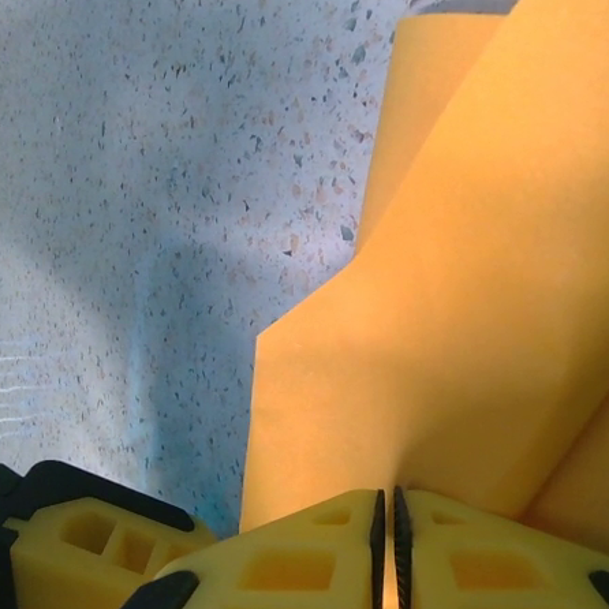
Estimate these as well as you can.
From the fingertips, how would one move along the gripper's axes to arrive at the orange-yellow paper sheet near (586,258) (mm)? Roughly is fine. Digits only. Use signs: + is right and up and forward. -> 24, 50, -6
